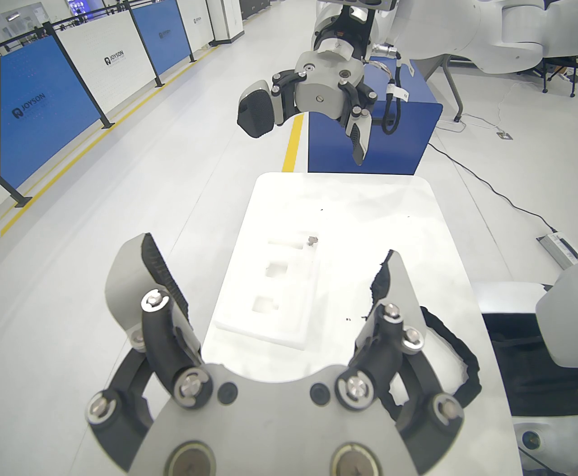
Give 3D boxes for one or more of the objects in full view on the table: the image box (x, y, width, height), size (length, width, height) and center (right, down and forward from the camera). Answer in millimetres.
white foam tray: [215, 230, 107, 120], [290, 189, 27], [-26, 100, 525] mm

